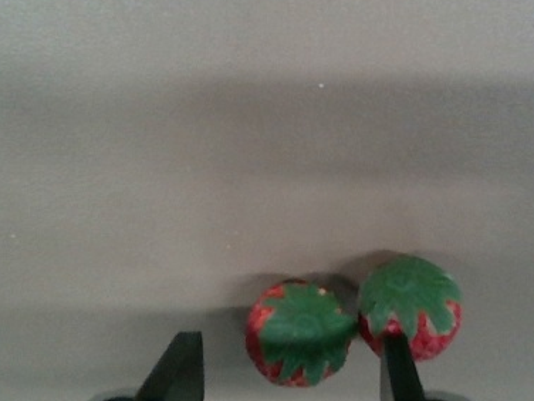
Q: Which way is the strawberry at x=411, y=299, left or right of the gripper jaws?
A: Right
